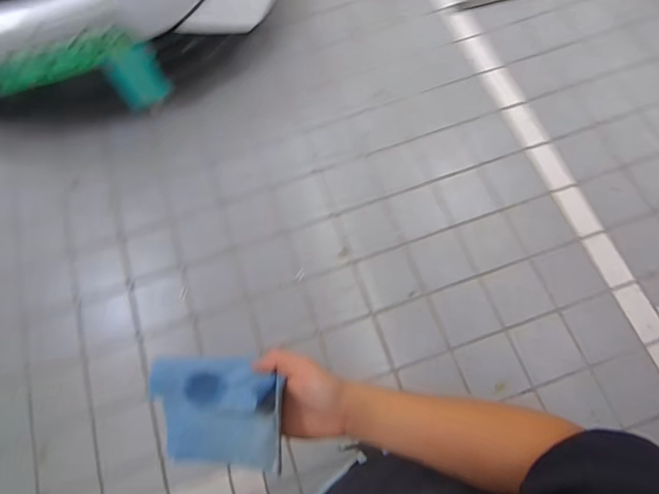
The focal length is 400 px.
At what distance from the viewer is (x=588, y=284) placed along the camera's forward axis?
148.2 cm

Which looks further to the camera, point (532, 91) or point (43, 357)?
point (532, 91)

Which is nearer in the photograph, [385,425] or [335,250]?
[385,425]

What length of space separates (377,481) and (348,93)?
5.301ft

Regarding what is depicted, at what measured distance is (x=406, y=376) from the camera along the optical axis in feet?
4.660

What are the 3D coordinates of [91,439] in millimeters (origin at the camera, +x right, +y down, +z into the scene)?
(-794, 641, 1347)

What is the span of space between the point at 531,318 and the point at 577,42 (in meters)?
1.293

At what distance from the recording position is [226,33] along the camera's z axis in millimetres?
1642

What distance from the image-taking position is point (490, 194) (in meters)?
1.670

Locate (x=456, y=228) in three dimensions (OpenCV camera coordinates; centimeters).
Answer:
(50.4, -7.3, 160.2)

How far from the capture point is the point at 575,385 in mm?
1390

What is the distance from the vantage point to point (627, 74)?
181.0 cm

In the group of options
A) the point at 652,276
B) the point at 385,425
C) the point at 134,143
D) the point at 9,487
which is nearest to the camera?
the point at 385,425

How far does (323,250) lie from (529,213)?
32.99 inches

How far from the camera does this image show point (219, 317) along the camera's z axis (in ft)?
4.963

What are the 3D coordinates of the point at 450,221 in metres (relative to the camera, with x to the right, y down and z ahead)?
(0.484, -0.102, 1.620)

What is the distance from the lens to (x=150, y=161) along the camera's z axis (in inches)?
66.98

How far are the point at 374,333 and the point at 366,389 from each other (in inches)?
42.28

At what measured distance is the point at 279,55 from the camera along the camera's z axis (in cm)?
178.7

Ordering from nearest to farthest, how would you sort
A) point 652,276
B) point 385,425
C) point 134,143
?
point 385,425 < point 652,276 < point 134,143

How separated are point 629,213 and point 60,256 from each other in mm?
2226

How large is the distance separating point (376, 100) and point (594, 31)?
1.026 metres

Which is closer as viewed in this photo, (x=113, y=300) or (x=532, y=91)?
(x=113, y=300)
